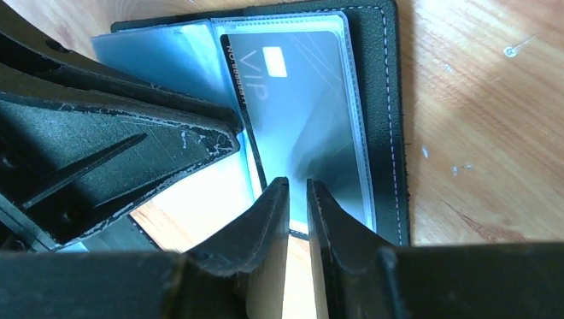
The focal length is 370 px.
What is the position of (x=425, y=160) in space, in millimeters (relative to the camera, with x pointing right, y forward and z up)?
(48, 121, 0)

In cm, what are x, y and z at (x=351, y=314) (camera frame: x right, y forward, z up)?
(1.0, 5.5, -2.3)

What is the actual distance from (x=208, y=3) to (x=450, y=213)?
124 mm

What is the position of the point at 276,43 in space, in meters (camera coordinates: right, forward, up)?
(-0.002, 0.127, 0.041)

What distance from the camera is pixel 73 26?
225mm

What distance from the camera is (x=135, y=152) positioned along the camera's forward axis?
0.474ft

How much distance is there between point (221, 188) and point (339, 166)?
3.37 inches

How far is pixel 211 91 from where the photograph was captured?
160 mm

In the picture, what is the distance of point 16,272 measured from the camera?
0.113 feet

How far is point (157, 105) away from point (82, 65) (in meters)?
0.034

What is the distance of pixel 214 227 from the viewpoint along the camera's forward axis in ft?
0.741

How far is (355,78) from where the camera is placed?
11.6 cm

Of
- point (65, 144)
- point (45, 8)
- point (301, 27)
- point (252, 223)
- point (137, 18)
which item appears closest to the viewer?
point (252, 223)

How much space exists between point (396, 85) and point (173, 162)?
9.1 cm

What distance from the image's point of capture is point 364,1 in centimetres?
10.6

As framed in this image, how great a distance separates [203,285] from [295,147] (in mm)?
108

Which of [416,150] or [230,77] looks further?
[230,77]

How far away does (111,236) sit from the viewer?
0.332 metres

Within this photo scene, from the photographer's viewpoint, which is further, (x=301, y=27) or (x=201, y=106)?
(x=201, y=106)

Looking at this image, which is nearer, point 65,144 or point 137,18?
point 65,144

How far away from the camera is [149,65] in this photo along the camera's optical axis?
6.95 inches

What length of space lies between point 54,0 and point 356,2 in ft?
0.674

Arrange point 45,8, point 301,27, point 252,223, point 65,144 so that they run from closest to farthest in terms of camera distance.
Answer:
point 252,223 < point 301,27 < point 65,144 < point 45,8
